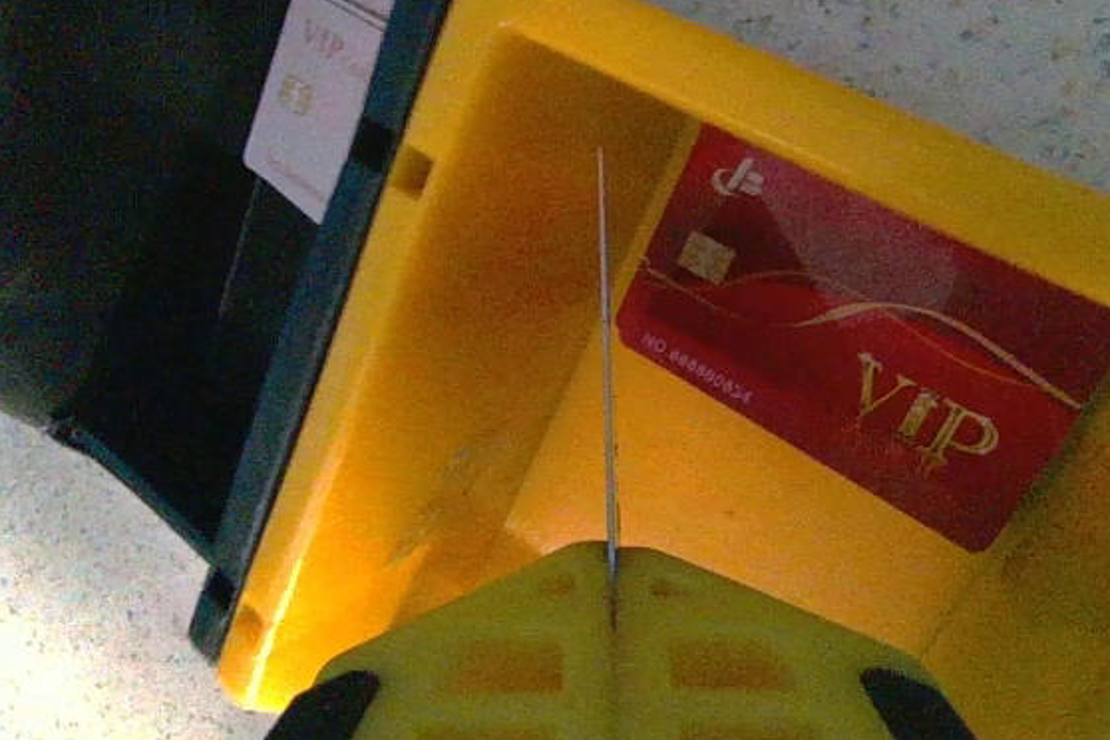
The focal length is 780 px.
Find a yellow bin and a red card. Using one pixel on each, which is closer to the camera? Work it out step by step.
Yellow bin: pixel (1083, 637), depth ≈ 10.0 cm
Red card: pixel (924, 367), depth ≈ 14.9 cm
Comparison: 10.0 < 14.9
Closer: yellow bin
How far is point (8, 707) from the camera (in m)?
0.334
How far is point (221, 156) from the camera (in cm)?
22.4
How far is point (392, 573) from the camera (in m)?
0.166
